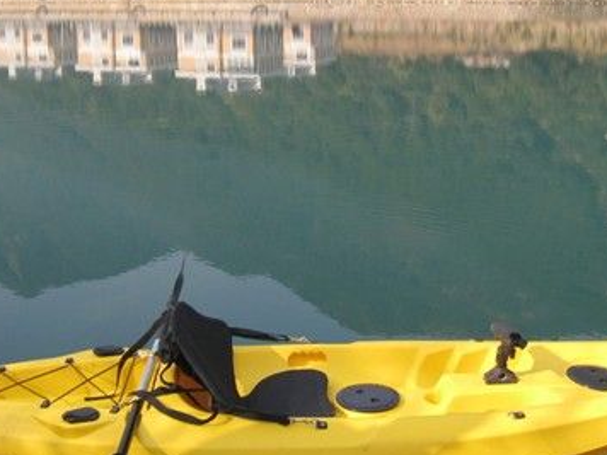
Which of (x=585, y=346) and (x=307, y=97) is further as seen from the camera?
(x=307, y=97)

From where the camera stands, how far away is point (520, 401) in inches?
208

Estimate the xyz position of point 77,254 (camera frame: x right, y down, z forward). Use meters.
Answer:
(-2.62, 0.31, 10.84)

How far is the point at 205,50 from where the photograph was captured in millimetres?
32409

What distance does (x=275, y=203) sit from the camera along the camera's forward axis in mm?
12872

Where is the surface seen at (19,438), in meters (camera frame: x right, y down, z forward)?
(-1.52, 1.13, 5.09)

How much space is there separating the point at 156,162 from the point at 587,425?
1137 cm

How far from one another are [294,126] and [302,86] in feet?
17.3

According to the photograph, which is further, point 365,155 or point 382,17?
point 382,17

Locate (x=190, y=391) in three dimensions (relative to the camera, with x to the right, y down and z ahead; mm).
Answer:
(-647, 931, 5381)

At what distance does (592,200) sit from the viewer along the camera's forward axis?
1264 centimetres

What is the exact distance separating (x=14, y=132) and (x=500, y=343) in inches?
577

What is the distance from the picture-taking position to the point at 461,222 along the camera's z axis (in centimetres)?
1163

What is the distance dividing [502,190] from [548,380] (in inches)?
319

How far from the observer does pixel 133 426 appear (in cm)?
502

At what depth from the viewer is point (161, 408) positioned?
5.07 meters

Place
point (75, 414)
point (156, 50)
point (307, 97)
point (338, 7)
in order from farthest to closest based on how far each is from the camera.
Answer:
point (338, 7) → point (156, 50) → point (307, 97) → point (75, 414)

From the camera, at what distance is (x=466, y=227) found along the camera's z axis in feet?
37.6

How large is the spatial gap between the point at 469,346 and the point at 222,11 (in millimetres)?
51005

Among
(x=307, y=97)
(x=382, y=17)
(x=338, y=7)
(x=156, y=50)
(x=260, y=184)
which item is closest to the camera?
(x=260, y=184)

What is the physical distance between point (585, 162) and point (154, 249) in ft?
24.6

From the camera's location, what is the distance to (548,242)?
1093 centimetres
